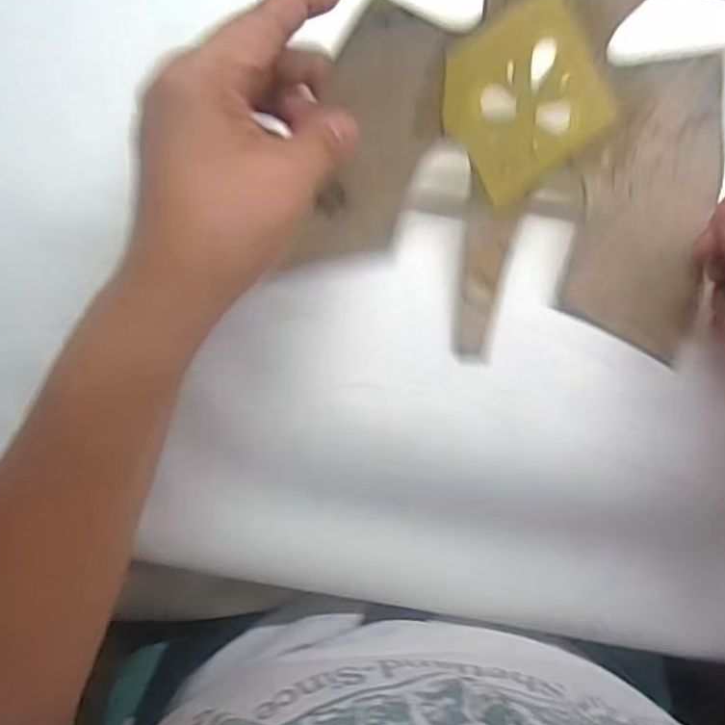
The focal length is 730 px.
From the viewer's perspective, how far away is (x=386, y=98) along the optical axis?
1.062ft

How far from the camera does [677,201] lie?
359 millimetres

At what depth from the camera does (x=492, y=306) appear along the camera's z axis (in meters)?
0.37

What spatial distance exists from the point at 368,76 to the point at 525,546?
24.4 cm

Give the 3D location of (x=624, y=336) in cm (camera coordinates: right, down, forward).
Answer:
(13.8, -1.3, 37.8)

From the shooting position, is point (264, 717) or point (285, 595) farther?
point (285, 595)

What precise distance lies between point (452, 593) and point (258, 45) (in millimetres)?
274

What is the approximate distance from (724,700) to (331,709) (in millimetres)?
502

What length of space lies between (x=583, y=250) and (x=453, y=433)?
0.11 m

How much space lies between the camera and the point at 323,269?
0.37 metres

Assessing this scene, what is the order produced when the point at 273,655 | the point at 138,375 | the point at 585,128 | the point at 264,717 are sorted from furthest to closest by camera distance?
the point at 273,655 > the point at 585,128 > the point at 264,717 > the point at 138,375

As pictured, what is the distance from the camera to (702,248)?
1.079 ft

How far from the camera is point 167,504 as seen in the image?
0.35 metres

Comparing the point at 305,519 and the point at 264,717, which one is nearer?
the point at 264,717

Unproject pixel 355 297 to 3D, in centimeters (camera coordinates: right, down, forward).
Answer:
(-0.2, -3.1, 37.0)

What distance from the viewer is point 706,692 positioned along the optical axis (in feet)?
2.11

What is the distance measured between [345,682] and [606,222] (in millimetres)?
255

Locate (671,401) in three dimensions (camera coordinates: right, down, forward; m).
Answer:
(0.163, 0.022, 0.375)

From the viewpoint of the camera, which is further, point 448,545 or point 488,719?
point 448,545

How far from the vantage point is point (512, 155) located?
35.0 cm

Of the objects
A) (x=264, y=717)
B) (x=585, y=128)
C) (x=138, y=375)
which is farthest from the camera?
(x=585, y=128)

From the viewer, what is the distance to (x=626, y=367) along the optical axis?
14.85 inches

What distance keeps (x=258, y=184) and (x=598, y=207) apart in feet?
0.59
